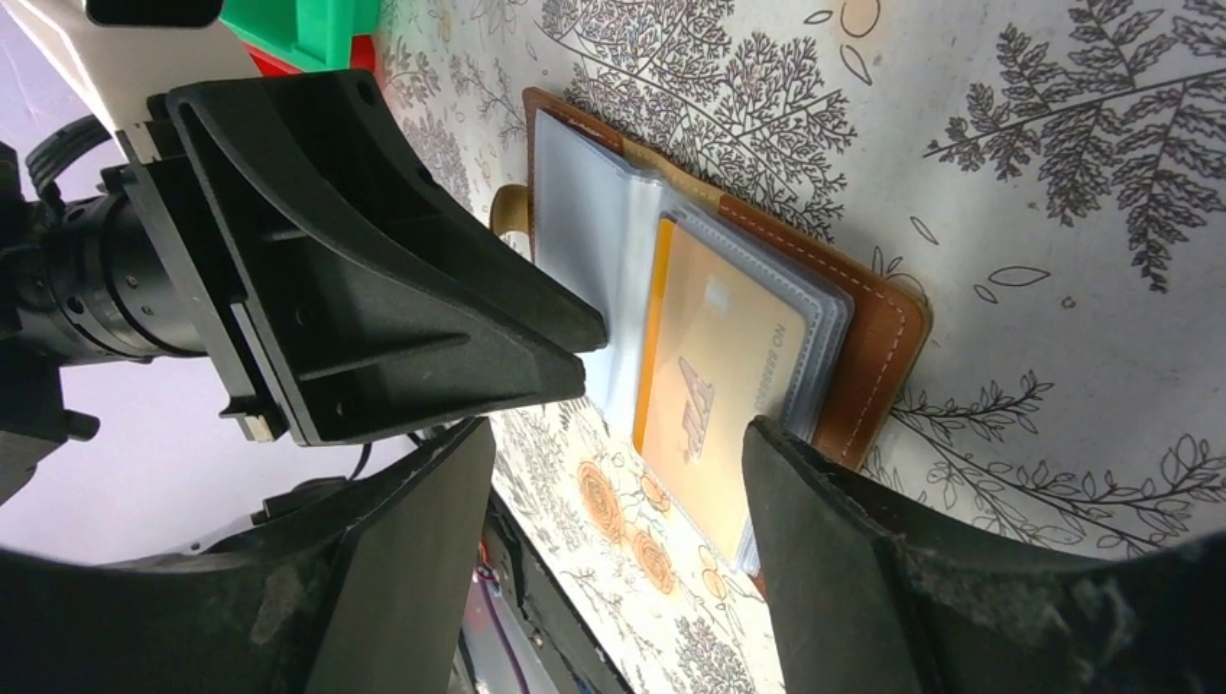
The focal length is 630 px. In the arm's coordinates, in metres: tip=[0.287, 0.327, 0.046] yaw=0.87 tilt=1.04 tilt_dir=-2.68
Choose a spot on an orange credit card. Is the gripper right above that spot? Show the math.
Orange credit card: at (716, 376)
Spot straight below the gripper: (714, 392)
Error right in the picture ≈ 0.000 m
Error up in the picture ≈ 0.004 m
Picture right, in the arm's axes = (cos(yaw), sin(yaw)) = (cos(0.87), sin(0.87)) = (0.645, 0.764)
Picture up, in the arm's axes = (-sin(yaw), cos(yaw)) = (-0.764, 0.645)
Move = error right × picture right + error up × picture up = 0.000 × (0.645, 0.764) + 0.004 × (-0.764, 0.645) = (-0.003, 0.003) m
Target = tip + move = (0.287, 0.327) + (-0.003, 0.003) = (0.284, 0.330) m
Distance to move = √((-0.003)² + 0.003²) = 0.004 m
Lined up (within 0.02 m)? 0.004 < 0.02, so yes
